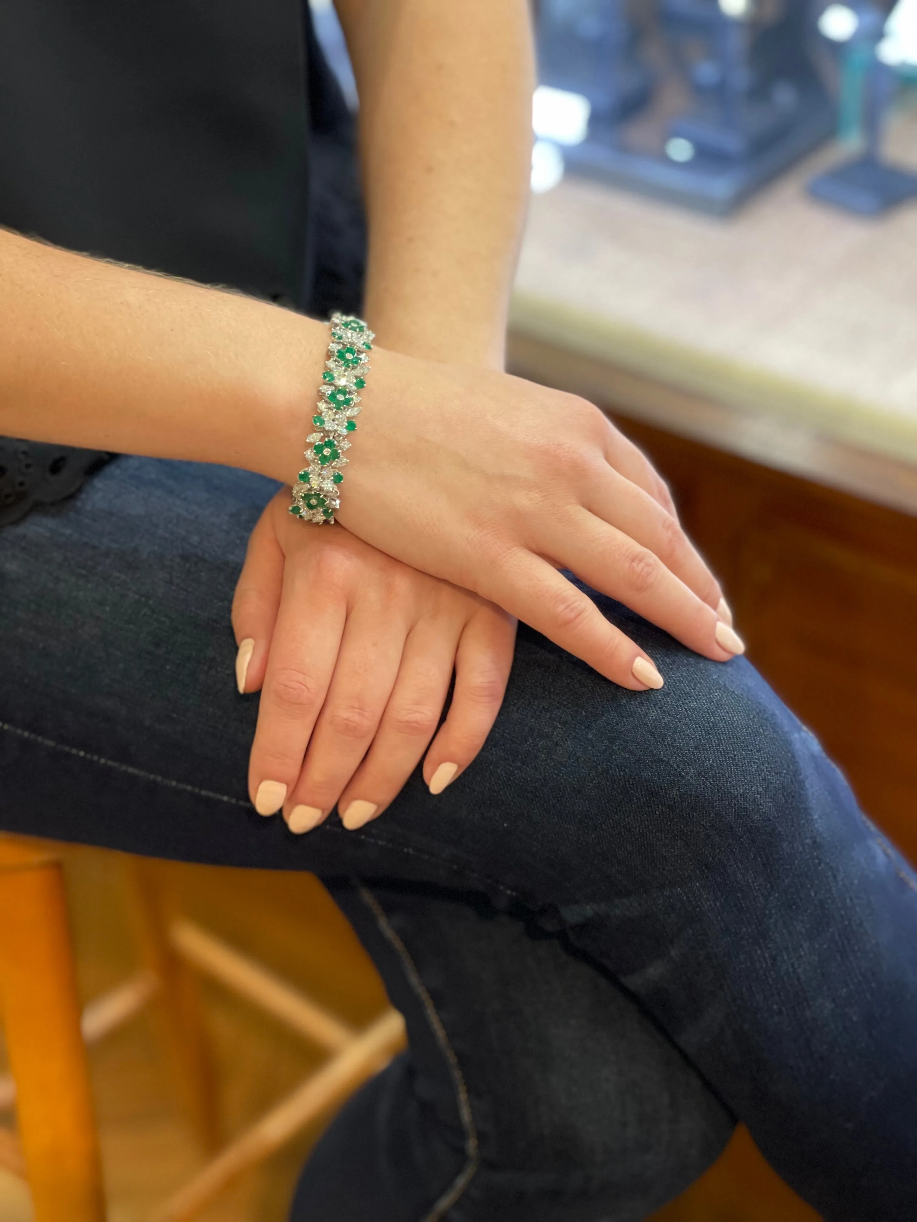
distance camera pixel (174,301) 21.7 inches.
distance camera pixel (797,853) 21.1 inches.
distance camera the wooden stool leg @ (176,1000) 36.5 inches.
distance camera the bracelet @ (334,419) 21.6 inches.
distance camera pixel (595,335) 33.9 inches.
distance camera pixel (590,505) 21.8 inches.
